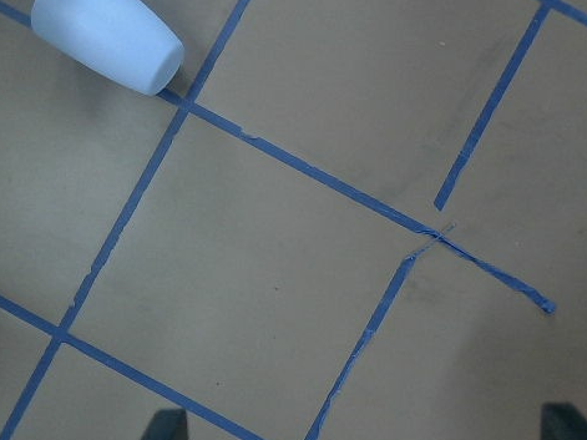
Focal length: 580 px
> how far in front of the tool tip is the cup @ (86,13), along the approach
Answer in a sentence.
The remaining forward travel before the fingers are even with the cup @ (86,13) is 0.318m.
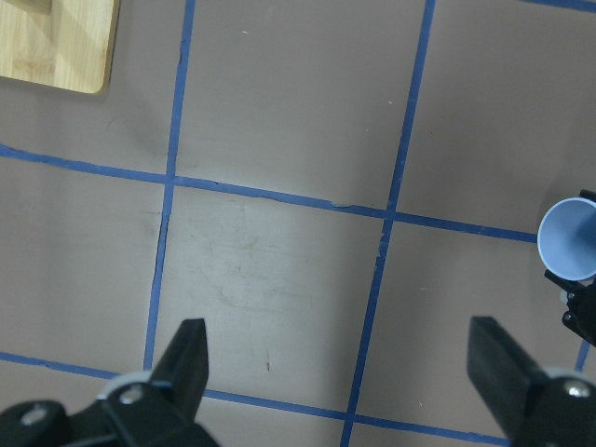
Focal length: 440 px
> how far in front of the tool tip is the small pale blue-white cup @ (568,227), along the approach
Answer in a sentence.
The remaining forward travel before the fingers are even with the small pale blue-white cup @ (568,227) is 0.252m.
